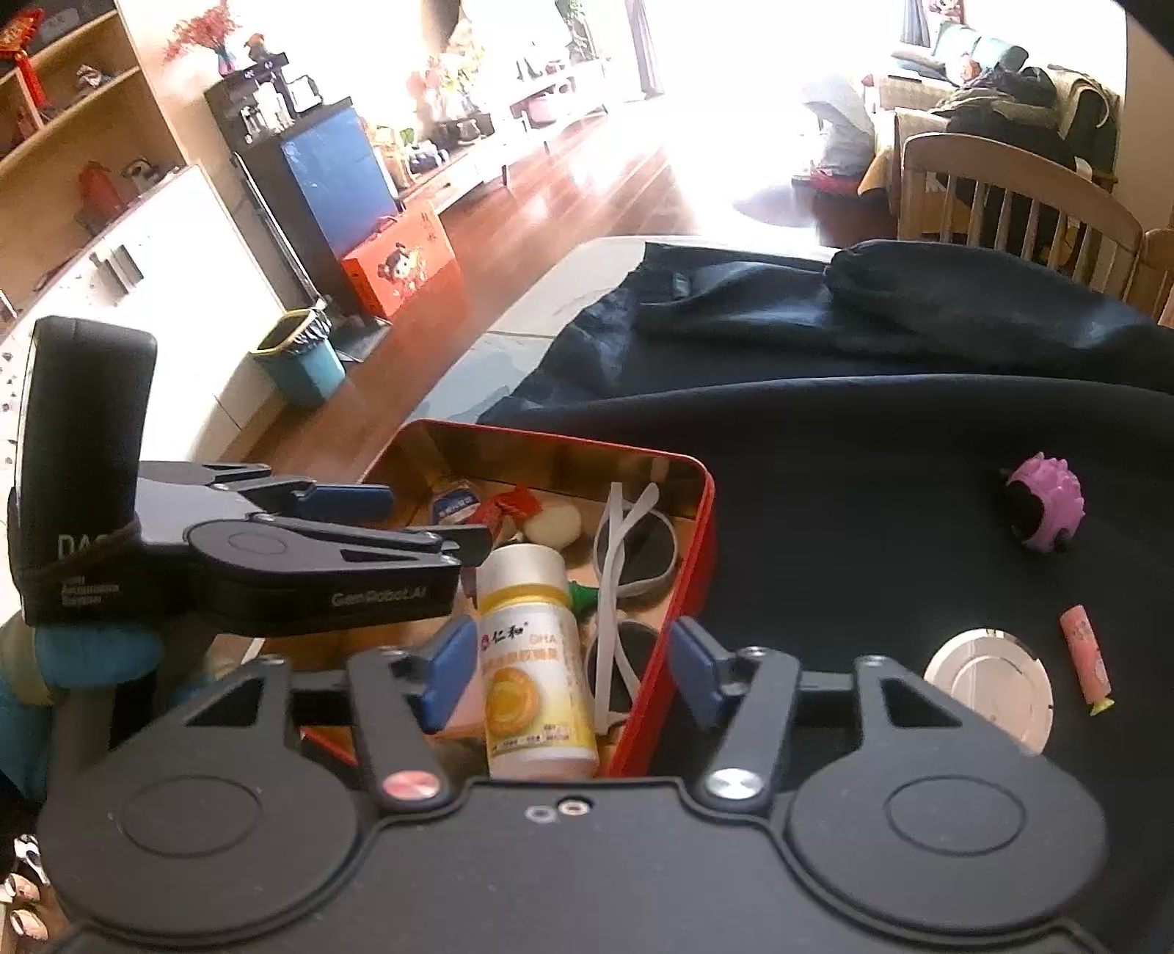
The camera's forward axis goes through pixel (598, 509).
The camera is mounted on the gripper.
From the gripper camera's point of view, where exactly is the yellow label? Please answer with x, y, z in centimeters using the axes x forward, y left, z up.
[21.6, 1.8, -6.8]
Suppose the camera sits at the origin with axes x forward, y left, z up. Where, in centimeters, is the knobbly purple toy?
[21.0, -24.9, 0.1]
